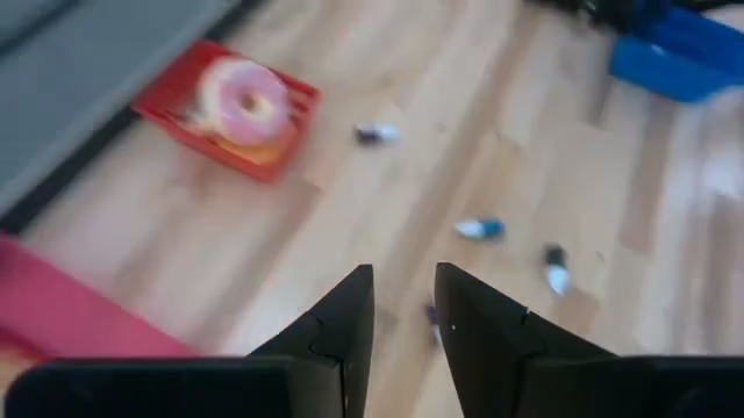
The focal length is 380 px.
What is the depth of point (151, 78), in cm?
43.6
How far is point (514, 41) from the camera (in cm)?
55.0
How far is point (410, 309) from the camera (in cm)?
36.8
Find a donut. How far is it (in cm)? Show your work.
Pixel: (244, 102)
Edge pixels: (199, 101), (287, 101)
Span in the image = 287 − 199 = 88 px
True span ≈ 8.2 cm
Distance from the camera = focal length × true span ÷ span in the image = 380 × 8.2 ÷ 88 = 35.4 cm
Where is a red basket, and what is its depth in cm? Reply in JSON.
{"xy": [164, 99], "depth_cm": 38.3}
